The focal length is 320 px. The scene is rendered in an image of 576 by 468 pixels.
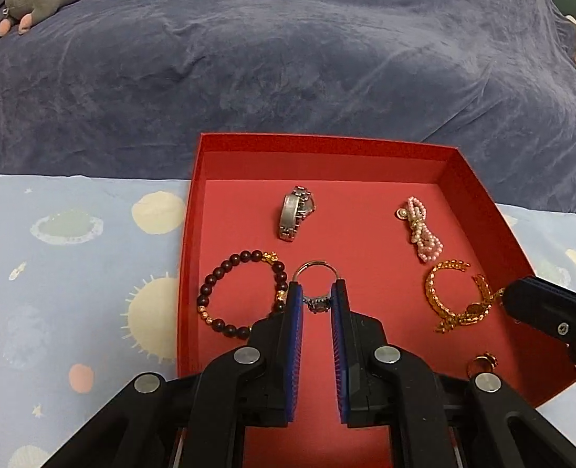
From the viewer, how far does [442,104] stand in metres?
0.650

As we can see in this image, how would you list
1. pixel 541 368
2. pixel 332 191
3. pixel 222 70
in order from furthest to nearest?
1. pixel 222 70
2. pixel 332 191
3. pixel 541 368

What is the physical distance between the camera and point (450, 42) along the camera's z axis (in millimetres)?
705

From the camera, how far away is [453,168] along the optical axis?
0.285 meters

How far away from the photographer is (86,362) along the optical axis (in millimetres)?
170

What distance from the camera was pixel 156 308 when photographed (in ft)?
0.665

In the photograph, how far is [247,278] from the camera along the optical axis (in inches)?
8.91

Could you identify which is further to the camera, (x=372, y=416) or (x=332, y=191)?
(x=332, y=191)

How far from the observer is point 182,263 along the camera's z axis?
0.172 m

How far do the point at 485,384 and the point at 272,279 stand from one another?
178mm

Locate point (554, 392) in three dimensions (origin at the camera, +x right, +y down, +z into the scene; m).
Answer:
(0.183, 0.118, 0.151)

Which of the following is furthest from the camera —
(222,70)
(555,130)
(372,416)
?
(555,130)

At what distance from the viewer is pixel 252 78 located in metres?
0.620

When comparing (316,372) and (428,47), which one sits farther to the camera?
(428,47)

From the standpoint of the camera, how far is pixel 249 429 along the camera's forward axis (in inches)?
6.41

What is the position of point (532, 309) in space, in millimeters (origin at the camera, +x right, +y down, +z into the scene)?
(107, 36, 112)

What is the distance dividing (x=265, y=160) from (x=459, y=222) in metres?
0.191

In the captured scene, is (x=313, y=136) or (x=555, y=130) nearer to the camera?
(x=313, y=136)

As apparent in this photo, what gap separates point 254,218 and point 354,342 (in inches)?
7.33

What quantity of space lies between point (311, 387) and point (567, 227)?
386 mm

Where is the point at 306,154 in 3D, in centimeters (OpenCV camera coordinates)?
(1.6, -6.8, 27.1)

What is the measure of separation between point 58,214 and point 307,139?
23.0 cm

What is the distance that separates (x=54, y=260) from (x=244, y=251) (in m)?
0.157
